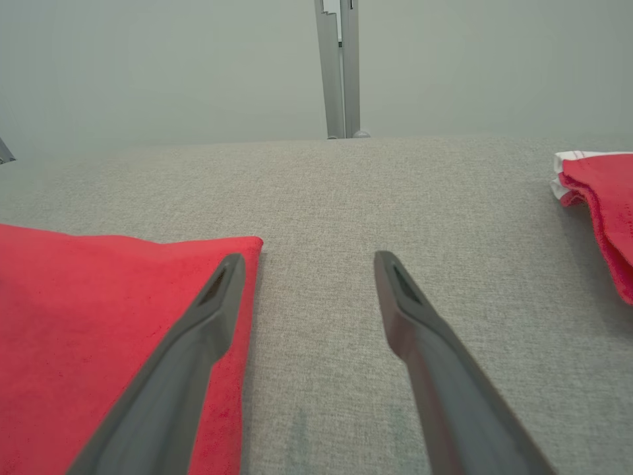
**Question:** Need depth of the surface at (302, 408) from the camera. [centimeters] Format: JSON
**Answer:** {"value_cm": 16.6}

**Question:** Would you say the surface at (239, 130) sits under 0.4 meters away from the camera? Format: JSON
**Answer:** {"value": false}

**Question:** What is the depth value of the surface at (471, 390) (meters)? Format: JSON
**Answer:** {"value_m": 0.064}

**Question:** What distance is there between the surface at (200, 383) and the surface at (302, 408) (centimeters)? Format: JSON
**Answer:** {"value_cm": 10.9}

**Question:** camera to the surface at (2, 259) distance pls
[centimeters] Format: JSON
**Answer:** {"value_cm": 19.7}

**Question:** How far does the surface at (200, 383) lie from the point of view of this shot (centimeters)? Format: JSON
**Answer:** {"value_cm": 7.2}

